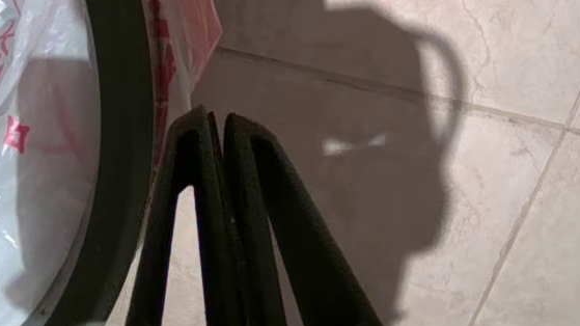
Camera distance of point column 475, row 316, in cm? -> 51.4 cm
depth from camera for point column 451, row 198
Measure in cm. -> 47.3 cm
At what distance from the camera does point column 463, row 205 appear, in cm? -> 47.6 cm
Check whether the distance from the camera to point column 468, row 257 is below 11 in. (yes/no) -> No
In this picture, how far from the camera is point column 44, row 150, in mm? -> 143 mm
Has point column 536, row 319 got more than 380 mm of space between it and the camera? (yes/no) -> Yes
